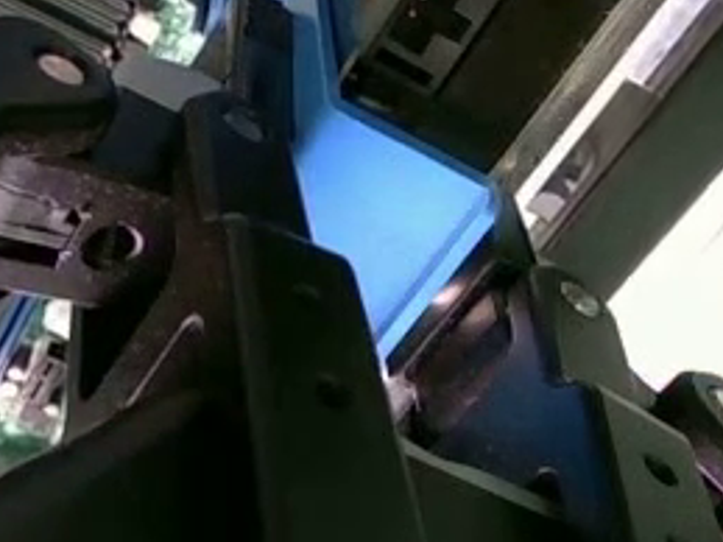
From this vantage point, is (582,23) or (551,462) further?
(582,23)

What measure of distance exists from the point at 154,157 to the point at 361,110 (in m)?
0.04

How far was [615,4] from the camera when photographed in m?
0.14

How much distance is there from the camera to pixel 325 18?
0.15m

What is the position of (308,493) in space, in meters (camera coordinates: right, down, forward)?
(-0.004, 0.015, 0.074)

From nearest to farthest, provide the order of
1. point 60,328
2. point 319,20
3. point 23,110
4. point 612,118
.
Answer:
point 23,110
point 319,20
point 612,118
point 60,328

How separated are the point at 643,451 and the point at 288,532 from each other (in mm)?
42

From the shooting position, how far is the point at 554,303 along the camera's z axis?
0.13 metres

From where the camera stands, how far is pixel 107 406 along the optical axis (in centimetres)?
10.5

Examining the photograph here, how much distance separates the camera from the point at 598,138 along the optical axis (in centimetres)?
20.9

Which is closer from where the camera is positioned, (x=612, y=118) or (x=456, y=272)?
(x=456, y=272)

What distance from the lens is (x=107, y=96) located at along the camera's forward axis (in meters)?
0.11

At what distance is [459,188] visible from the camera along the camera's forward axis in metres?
0.14

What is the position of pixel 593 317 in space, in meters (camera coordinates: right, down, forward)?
(0.026, 0.005, 0.130)

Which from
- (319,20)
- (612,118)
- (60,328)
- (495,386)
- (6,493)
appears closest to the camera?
(6,493)

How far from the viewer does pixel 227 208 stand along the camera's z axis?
0.10 m

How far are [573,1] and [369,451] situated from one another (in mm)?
78

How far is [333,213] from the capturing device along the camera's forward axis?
0.14 metres

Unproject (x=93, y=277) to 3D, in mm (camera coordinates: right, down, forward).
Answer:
(-27, 1, 110)

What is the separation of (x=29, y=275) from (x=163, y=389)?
0.02m

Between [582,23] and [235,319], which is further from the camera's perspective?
[582,23]

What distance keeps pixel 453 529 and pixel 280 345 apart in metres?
0.02
